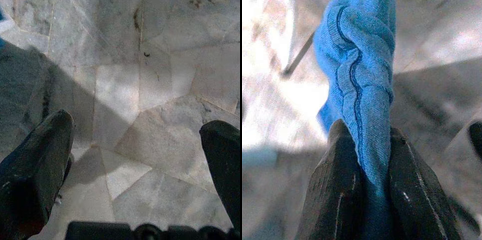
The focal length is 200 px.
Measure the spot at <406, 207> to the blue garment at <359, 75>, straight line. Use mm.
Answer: About 54 millimeters
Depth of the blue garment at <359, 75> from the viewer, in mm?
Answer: About 86 millimeters
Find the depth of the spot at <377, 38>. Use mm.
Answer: About 97 millimeters
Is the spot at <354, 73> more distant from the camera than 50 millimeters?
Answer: Yes
